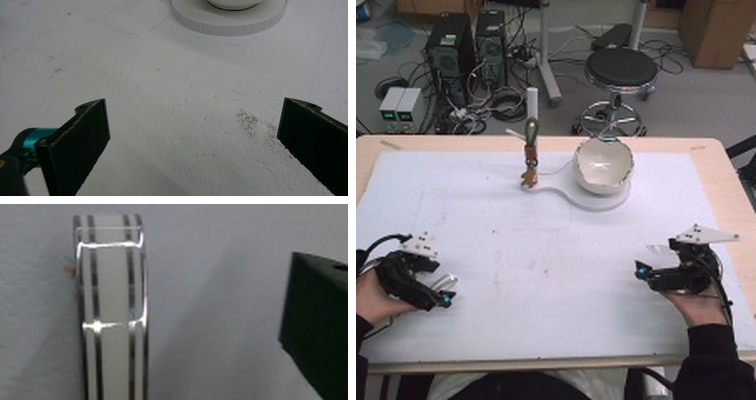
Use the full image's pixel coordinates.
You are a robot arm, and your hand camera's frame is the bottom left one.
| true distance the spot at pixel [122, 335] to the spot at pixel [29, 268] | 37 mm. |
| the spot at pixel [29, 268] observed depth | 116 mm. |
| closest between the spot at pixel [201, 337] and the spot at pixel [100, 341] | The spot at pixel [100, 341]. |
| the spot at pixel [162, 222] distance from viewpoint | 128 mm. |
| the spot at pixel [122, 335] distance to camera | 100 mm. |
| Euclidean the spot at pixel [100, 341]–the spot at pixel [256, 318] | 52 mm. |
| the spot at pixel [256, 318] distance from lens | 131 mm. |
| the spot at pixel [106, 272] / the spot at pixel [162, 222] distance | 36 mm. |
